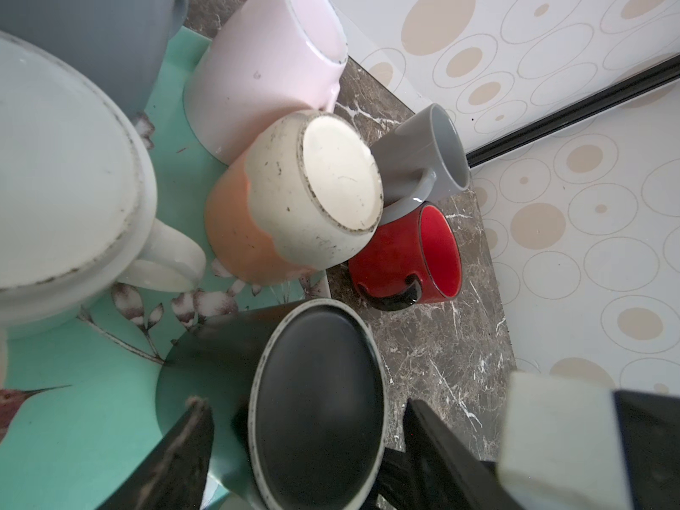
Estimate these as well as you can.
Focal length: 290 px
Turning the picture a quarter turn clockwise, is the pink mug at (270, 66) then above or below the red mug at (406, 268)?
(A) below
(B) above
-> (B) above
If this shot were printed on clear film and looked at from the back, would the grey mug at (418, 154) appear on the left or right of the pink mug at (270, 66)?
(A) right
(B) left
-> (B) left
Sideways bump of the red mug at (406, 268) with the gripper: trailing edge is right or left, camera view?
(A) left
(B) right
-> (A) left
A curtain is raised over the photo from its bottom edge. Which of the pink mug at (270, 66) or the grey mug at (418, 154) gets covered first?
(A) the grey mug
(B) the pink mug
-> (A) the grey mug
